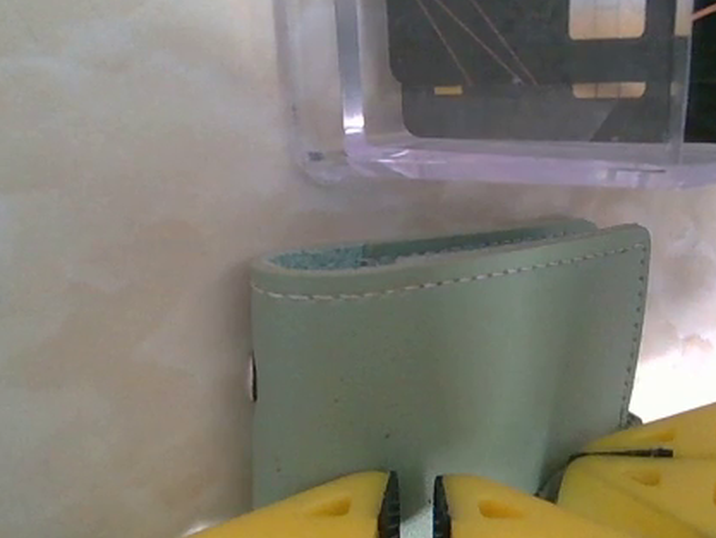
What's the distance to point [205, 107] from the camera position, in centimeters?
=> 8.5 centimeters
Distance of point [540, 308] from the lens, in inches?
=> 3.9 inches
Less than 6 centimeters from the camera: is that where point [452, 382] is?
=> no
